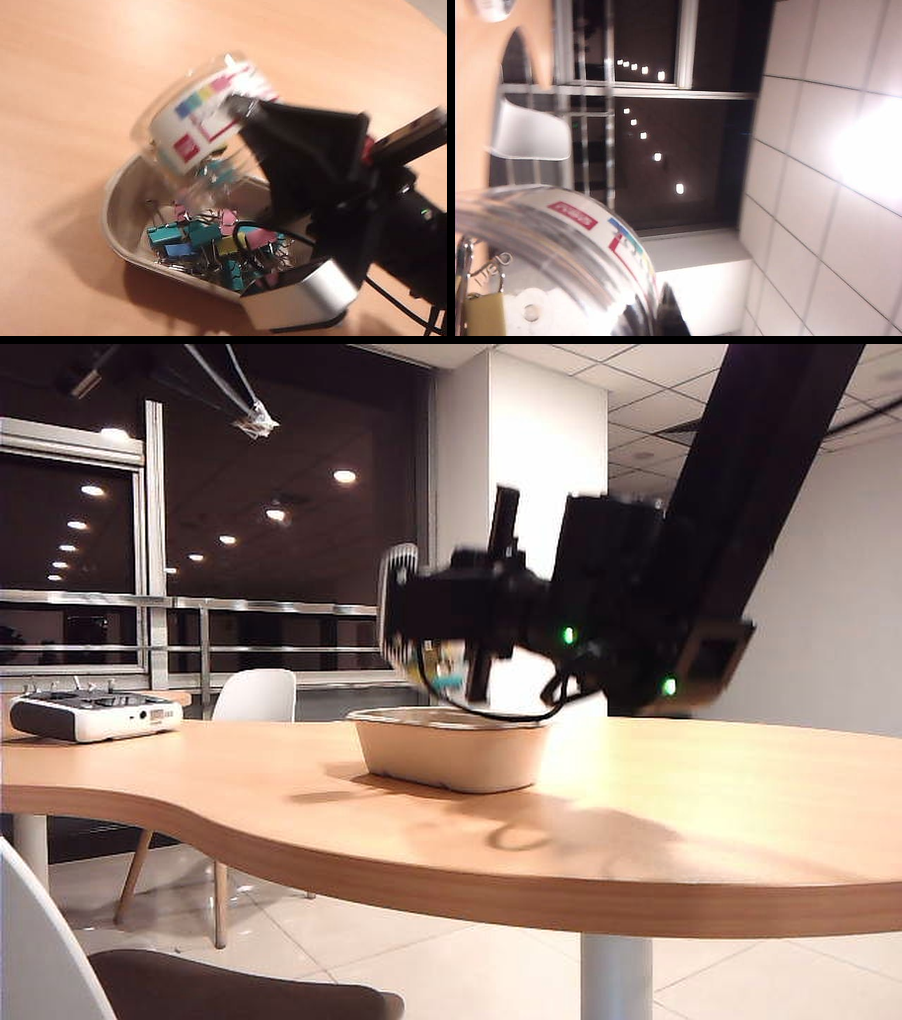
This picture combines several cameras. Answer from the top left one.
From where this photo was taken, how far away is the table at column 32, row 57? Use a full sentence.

The table at column 32, row 57 lies at roughly 18.8 in from the camera.

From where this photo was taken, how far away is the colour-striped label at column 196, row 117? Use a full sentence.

The colour-striped label at column 196, row 117 lies at roughly 10.3 in from the camera.

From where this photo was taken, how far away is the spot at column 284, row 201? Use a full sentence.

The spot at column 284, row 201 lies at roughly 11.1 in from the camera.

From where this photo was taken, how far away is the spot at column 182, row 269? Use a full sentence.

The spot at column 182, row 269 lies at roughly 14.6 in from the camera.

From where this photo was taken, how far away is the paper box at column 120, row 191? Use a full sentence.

The paper box at column 120, row 191 lies at roughly 14.3 in from the camera.

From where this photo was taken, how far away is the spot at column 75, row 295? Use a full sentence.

The spot at column 75, row 295 lies at roughly 13.8 in from the camera.

